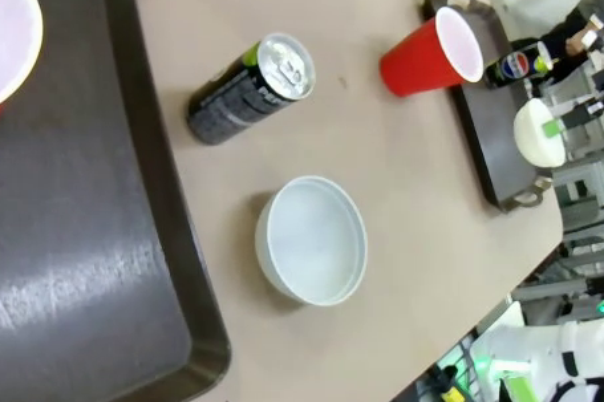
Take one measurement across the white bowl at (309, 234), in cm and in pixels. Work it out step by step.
Actual size: about 11.8 cm
Opposite edges: (311, 177), (311, 304)
Size in the image = 304 - 177 = 127 px
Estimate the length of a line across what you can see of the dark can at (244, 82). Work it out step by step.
Actual size: about 4.9 cm
Opposite edges: (233, 61), (264, 117)
Size in the image = sqrt((264 - 233)^2 + (117 - 61)^2) = 64 px
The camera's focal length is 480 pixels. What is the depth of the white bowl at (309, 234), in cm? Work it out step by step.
Distance from the camera = focal length * actual size / size in the image = 480 * 11.8 / 127 = 44.6 cm
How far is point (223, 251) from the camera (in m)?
0.42
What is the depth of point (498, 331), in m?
0.93
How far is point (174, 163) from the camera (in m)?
0.36
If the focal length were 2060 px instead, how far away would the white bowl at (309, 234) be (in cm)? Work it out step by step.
Distance from the camera = focal length * actual size / size in the image = 2060 * 11.8 / 127 = 191.4 cm
